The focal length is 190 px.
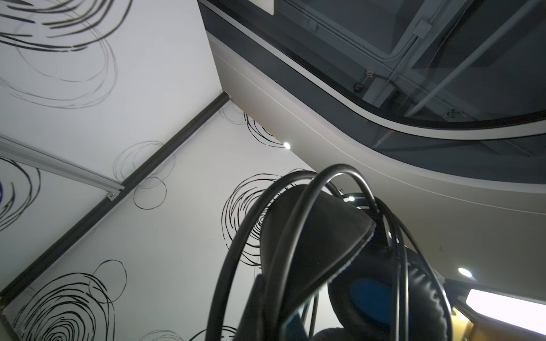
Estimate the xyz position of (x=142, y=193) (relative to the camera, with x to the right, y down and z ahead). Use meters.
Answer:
(-0.478, 0.067, 0.704)

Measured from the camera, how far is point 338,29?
1805mm

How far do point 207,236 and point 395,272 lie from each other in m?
0.614

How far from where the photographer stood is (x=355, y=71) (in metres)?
2.009

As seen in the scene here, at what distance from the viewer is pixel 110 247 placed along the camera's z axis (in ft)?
2.115

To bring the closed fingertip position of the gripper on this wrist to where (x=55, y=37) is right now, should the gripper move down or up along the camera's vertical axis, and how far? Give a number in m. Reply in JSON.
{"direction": "up", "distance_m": 0.290}

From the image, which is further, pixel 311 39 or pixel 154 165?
pixel 311 39

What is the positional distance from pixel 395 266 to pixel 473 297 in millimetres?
612

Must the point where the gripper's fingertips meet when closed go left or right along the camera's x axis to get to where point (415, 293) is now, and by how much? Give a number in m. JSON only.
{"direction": "right", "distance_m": 0.116}

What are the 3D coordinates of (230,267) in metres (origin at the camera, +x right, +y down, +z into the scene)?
(-0.020, 0.043, 0.093)

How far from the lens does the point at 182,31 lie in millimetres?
525

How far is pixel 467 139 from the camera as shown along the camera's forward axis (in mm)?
1276

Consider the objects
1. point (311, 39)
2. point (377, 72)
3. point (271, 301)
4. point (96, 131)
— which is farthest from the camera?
point (311, 39)

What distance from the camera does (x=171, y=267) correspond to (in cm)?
62.7

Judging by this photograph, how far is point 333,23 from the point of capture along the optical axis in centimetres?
180.2

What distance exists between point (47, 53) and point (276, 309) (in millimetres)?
580

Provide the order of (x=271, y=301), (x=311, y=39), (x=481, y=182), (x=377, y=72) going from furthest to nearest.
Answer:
1. (x=311, y=39)
2. (x=377, y=72)
3. (x=481, y=182)
4. (x=271, y=301)

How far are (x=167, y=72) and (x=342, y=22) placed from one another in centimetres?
189.9

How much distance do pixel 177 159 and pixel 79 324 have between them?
1.812ft

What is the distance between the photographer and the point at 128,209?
0.685 m

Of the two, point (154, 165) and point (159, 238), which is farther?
point (154, 165)

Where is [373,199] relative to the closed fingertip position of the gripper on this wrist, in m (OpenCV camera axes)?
(0.083, -0.032, 0.057)

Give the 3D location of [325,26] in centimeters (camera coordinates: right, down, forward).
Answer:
(52.9, -133.1, 183.8)

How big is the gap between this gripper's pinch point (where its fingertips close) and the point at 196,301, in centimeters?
64.3

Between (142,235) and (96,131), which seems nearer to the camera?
(96,131)

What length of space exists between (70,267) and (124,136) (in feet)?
1.468

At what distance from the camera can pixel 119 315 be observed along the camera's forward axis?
1.914 feet
